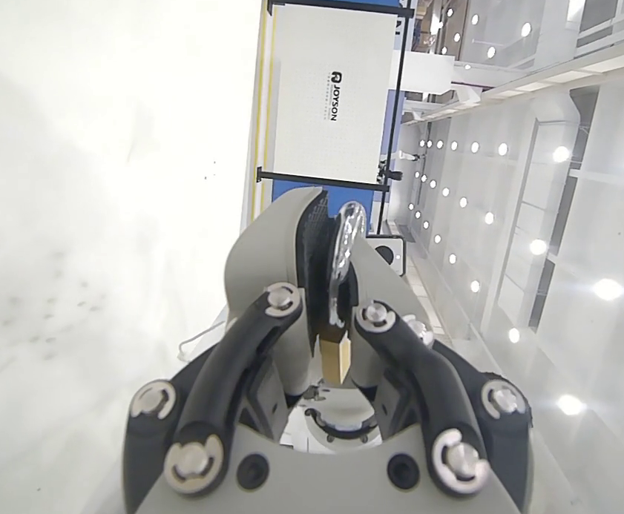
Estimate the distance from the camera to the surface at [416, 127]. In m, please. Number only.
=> 8.78
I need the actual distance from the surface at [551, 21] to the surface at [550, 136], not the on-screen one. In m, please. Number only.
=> 2.31
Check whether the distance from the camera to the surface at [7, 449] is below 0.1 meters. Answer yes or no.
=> no
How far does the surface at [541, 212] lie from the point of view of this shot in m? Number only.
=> 7.15
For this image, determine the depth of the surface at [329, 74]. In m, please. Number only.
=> 2.61
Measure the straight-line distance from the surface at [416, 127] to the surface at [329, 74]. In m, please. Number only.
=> 6.96
